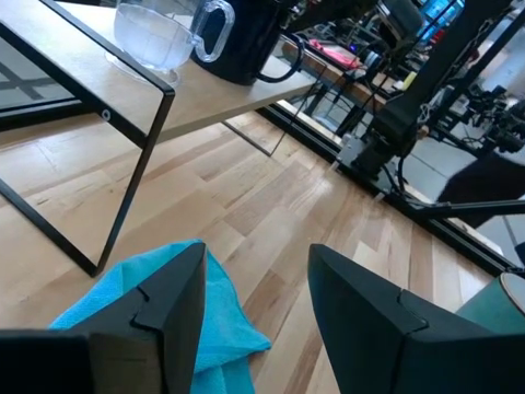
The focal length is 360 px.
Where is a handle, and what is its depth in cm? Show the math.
Position in the image: (208, 58)
Endpoints: (197, 24), (228, 37)
Apparent size = sqrt((228 - 197)**2 + (37 - 24)**2) = 34 px
Physical size ~ 2.8 cm
Depth = focal length * physical size / apparent size = 360 * 2.8 / 34 = 29.6 cm
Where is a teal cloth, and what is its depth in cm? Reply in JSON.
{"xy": [232, 339], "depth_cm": 30.6}
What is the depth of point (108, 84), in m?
0.26
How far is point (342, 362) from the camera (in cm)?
8.2
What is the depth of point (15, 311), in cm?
25.8
